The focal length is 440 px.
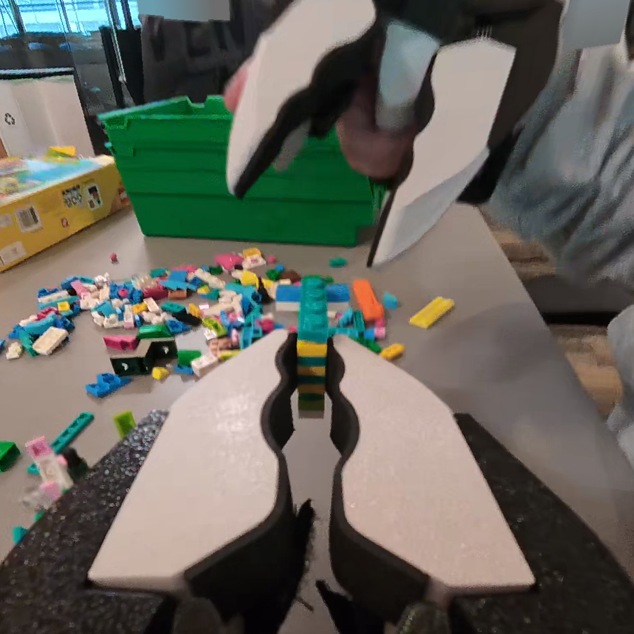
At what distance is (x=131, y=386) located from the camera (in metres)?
0.295

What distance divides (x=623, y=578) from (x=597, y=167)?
0.275 m

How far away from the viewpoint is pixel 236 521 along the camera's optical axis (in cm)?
6.7

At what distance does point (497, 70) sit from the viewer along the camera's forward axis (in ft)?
0.560

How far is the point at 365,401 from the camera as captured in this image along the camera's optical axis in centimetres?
9.7

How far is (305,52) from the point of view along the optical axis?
0.167 metres

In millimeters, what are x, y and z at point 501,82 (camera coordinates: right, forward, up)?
(64, 169, 80)

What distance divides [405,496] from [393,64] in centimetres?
19.3

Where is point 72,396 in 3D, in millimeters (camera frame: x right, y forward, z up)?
(-162, 286, -54)

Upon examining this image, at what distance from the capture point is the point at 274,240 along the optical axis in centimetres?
52.8

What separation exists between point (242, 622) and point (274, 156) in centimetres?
17.8

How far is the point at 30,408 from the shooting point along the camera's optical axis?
0.908ft

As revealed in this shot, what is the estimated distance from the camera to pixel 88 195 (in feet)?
1.945

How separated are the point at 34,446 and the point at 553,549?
0.664ft

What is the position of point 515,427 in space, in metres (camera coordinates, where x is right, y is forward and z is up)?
(0.116, 0.257, -0.066)

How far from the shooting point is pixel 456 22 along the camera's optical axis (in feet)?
0.593
